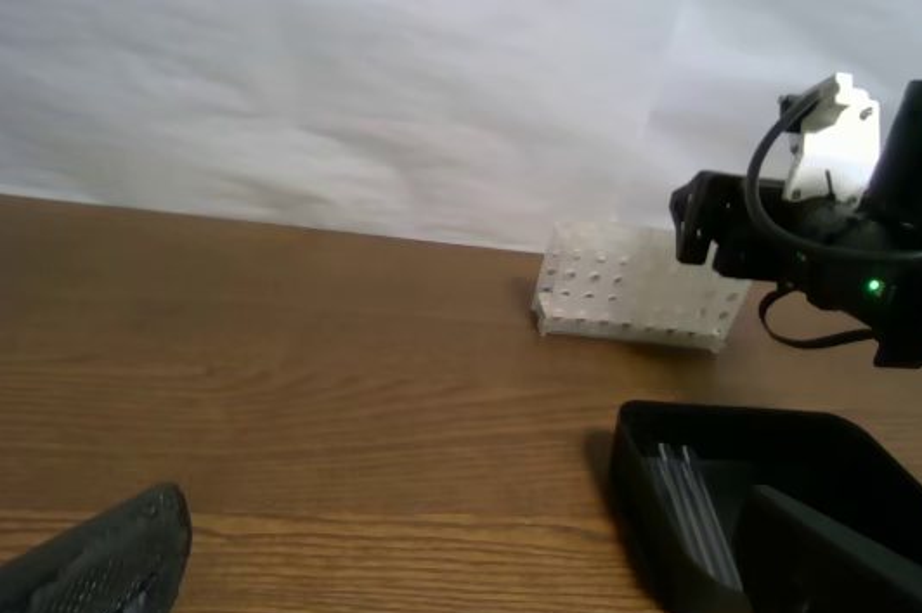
[request] Okay, and how long is the white perforated rack? (Unit: inches)
[reply] End to end, the white perforated rack spans about 7.3 in.
[request] How far away from the viewer does the white perforated rack sit? (Unit: inches)
[reply] The white perforated rack appears at a camera distance of 19.4 in.
[request] Teleop here, how wide is the white perforated rack so I can set the jaws? (Unit: inches)
[reply] The white perforated rack measures 3.9 in across.
